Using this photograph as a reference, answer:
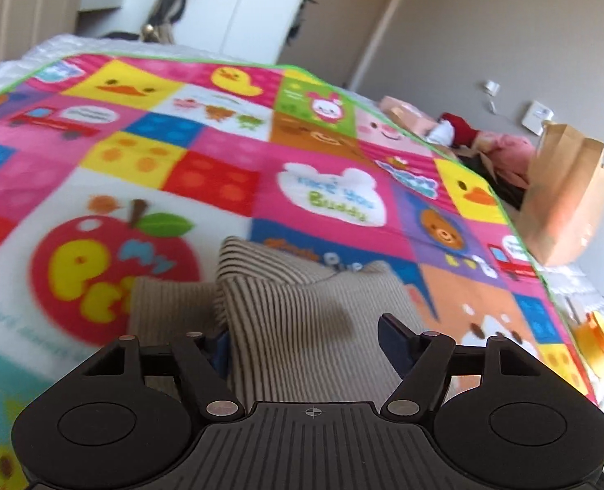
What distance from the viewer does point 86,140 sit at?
0.891 feet

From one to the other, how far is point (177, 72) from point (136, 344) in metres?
0.652

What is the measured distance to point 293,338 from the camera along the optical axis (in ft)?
0.461

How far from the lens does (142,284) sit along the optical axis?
0.519 ft

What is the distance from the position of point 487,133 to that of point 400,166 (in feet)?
2.377

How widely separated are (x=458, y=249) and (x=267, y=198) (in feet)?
0.941

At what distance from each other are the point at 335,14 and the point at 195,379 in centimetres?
284.8

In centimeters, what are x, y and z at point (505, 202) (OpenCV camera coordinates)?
(68.1, -14.4, 86.2)

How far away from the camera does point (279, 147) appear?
42.7 centimetres

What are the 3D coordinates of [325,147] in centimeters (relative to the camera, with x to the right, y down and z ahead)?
(3.7, -15.4, 47.1)

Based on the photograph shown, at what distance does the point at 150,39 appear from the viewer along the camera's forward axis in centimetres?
110.9

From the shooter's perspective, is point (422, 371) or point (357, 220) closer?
point (422, 371)

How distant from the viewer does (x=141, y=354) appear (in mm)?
87

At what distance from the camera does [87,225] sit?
0.201 m

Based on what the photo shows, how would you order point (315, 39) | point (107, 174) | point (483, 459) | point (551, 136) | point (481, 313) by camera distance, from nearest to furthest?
point (483, 459) < point (107, 174) < point (481, 313) < point (551, 136) < point (315, 39)

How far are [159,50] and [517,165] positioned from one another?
1295mm

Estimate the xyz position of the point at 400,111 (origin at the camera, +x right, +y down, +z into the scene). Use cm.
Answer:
(36.8, -50.7, 104.5)

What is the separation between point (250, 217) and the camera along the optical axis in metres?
0.290

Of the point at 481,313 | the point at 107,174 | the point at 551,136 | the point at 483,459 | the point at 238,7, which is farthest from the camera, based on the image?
the point at 238,7

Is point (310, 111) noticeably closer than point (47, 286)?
No

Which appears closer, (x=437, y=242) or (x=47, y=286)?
(x=47, y=286)

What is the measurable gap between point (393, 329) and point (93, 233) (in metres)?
0.218

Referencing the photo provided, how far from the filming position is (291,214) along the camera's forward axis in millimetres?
316
